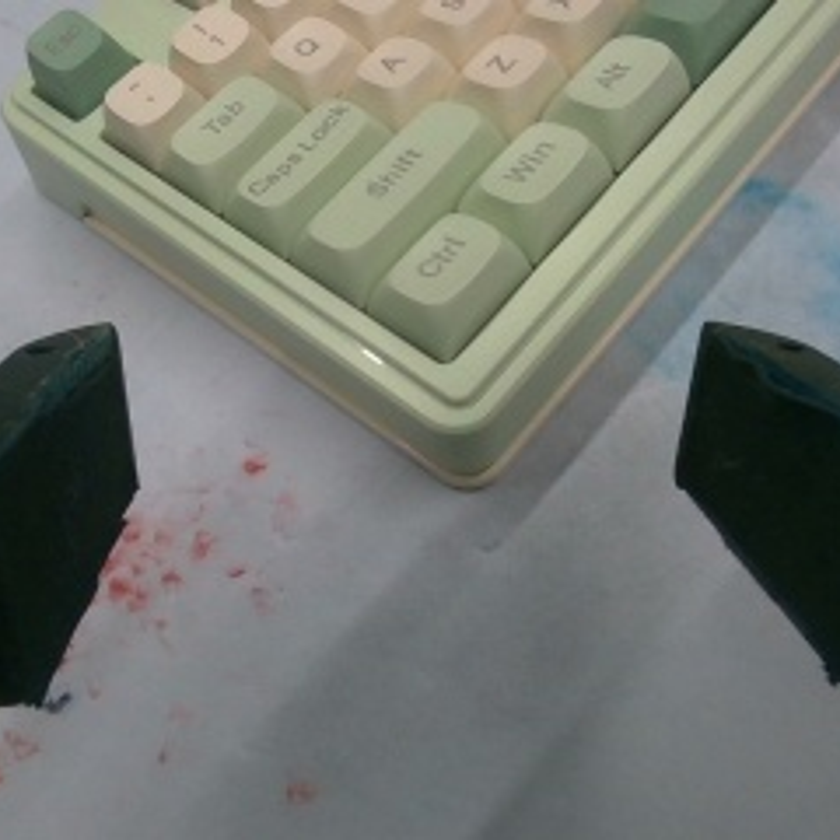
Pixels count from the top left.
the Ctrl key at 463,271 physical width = 22 mm
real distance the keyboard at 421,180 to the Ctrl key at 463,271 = 21 mm
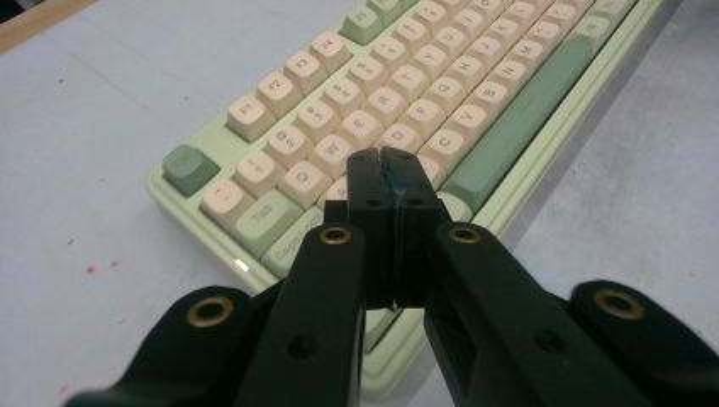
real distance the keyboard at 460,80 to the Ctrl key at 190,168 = 135 mm
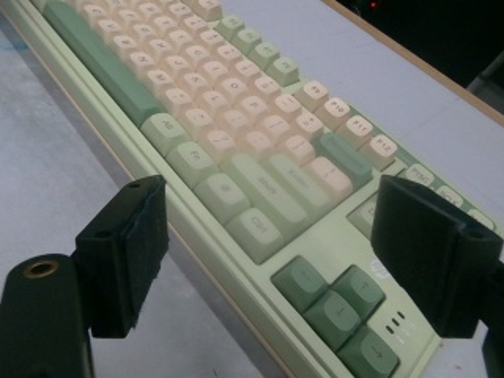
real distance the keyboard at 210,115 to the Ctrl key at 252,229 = 78 mm
